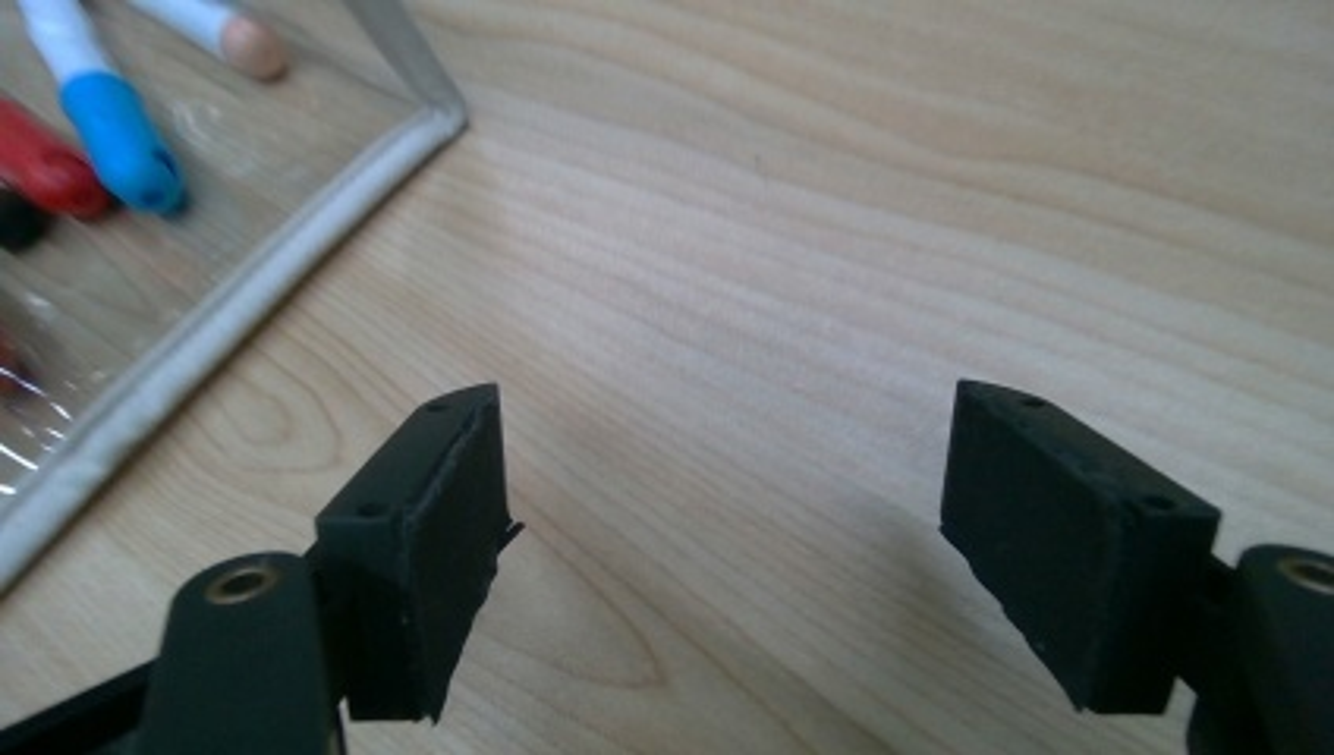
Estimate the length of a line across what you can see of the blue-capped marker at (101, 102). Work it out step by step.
True span ≈ 1.6 cm
Opposite edges: (70, 121), (130, 87)
Span in pixels = √((130 − 70)² + (121 − 87)²) = 69 px
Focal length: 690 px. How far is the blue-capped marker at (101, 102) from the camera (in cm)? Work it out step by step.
Depth = focal length × true span / span in pixels = 690 × 1.6 / 69 = 16.0 cm
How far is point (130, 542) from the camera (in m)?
0.133
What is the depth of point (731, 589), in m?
0.115
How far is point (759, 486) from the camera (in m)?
0.122
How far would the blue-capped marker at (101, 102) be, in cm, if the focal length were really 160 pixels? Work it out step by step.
Depth = focal length × true span / span in pixels = 160 × 1.6 / 69 = 3.7 cm
